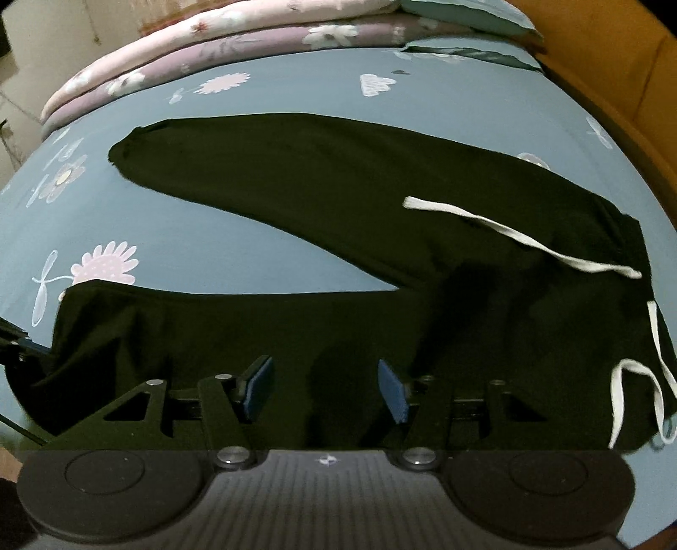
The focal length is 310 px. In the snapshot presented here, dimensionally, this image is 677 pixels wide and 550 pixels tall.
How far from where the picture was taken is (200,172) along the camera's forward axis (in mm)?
394

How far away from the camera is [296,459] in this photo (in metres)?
0.06

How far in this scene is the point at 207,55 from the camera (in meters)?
0.74

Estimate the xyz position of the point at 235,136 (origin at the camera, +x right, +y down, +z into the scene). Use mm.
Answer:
(-147, -243, 435)

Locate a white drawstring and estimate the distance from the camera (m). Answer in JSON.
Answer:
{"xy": [520, 236], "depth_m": 0.256}

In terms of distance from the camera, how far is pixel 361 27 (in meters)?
0.67

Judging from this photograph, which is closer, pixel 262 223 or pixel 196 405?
pixel 196 405

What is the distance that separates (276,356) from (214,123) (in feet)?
1.47

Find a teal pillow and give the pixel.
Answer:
(465, 16)

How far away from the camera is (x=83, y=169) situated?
20.03 inches

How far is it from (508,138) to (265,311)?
0.43 metres

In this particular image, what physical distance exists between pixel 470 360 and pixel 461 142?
32.1 centimetres

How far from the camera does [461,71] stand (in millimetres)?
564

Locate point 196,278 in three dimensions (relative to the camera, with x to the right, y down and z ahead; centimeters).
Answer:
(-13.4, -1.3, 29.8)

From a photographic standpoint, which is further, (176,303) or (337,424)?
(176,303)

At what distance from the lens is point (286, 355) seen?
23.9 cm

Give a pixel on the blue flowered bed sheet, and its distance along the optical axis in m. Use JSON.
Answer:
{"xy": [295, 76], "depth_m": 0.589}

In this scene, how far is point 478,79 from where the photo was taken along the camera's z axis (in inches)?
21.07

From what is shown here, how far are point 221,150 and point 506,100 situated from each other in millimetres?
542

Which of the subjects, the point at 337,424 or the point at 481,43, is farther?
the point at 481,43
